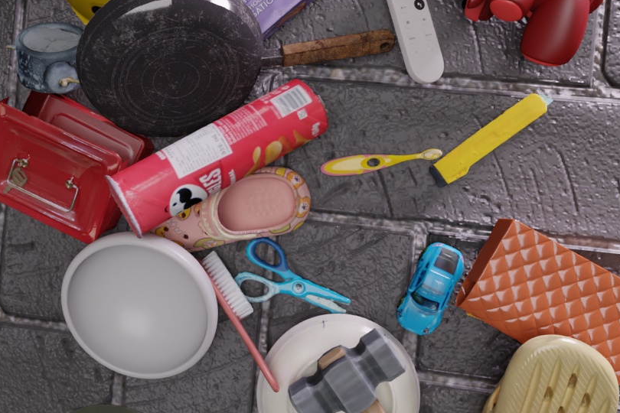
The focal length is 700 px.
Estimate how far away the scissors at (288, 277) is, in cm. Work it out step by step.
Edge pixels: (250, 241), (344, 313)
True size across the line of sight ≈ 13.5 cm
Size in pixels = √((344 - 250)² + (313 - 241)²) = 118 px
Depth = focal length × true size / size in pixels = 700 × 13.5 / 118 = 80.1 cm
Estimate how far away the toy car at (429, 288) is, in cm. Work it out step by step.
Edge pixels: (450, 245), (410, 331)
True size across the line of sight ≈ 10.4 cm
Size in pixels = √((450 - 410)² + (331 - 245)²) = 95 px
Depth = focal length × true size / size in pixels = 700 × 10.4 / 95 = 76.6 cm
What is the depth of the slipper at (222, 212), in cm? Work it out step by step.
Edge pixels: (171, 241), (301, 176)
True size across the line of sight ≈ 16.2 cm
Size in pixels = √((301 - 171)² + (241 - 176)²) = 145 px
Depth = focal length × true size / size in pixels = 700 × 16.2 / 145 = 78.2 cm
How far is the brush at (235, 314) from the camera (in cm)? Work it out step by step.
Edge pixels: (201, 260), (279, 386)
True size across the line of sight ≈ 16.5 cm
Size in pixels = √((279 - 201)² + (386 - 260)²) = 148 px
Depth = focal length × true size / size in pixels = 700 × 16.5 / 148 = 78.0 cm
